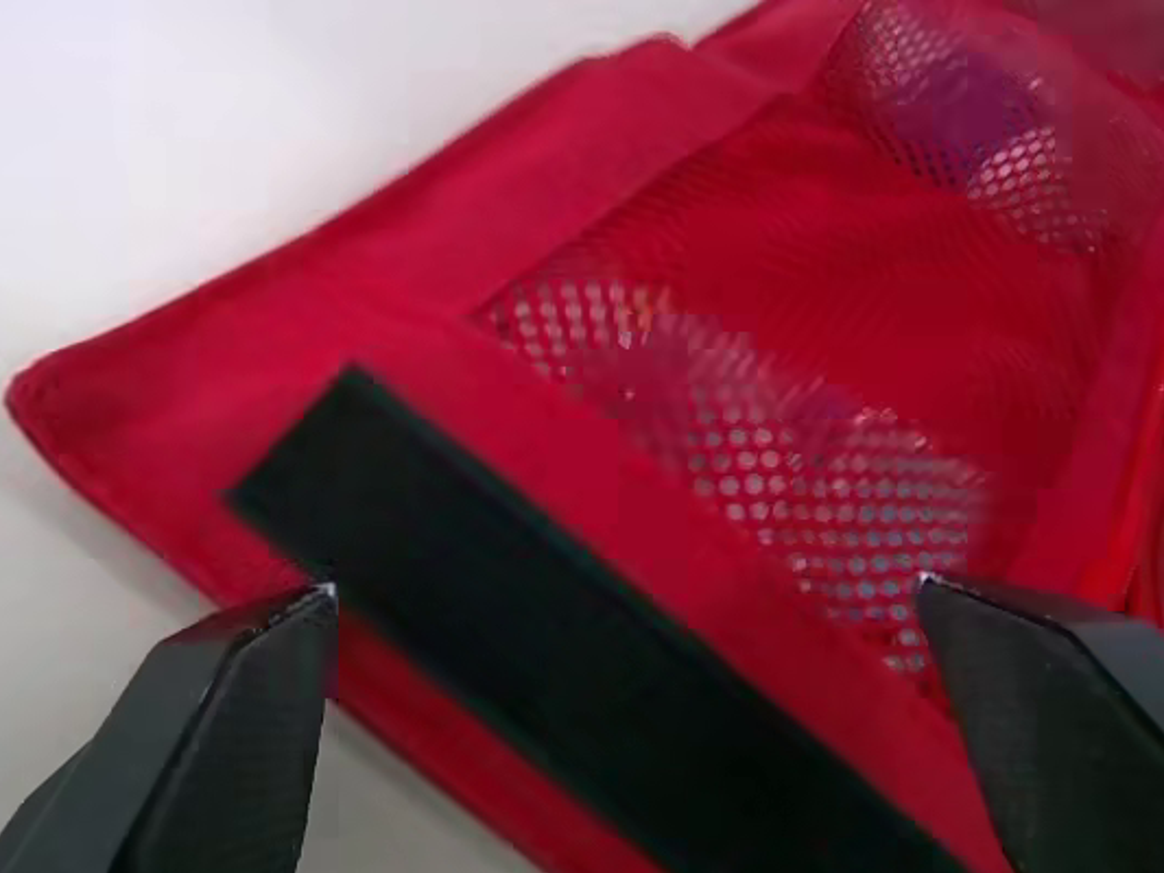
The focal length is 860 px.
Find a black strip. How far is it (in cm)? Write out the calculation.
Location: (571, 723)
Opposite edges: (581, 796), (704, 646)
Apparent span = sqrt((704 - 581)**2 + (796 - 646)**2) = 194 px
Real span ~ 2.3 cm
Distance = focal length * real span / apparent span = 860 * 2.3 / 194 = 10.2 cm
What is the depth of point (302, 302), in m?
0.117
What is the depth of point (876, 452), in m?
0.134
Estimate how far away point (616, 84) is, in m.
0.165
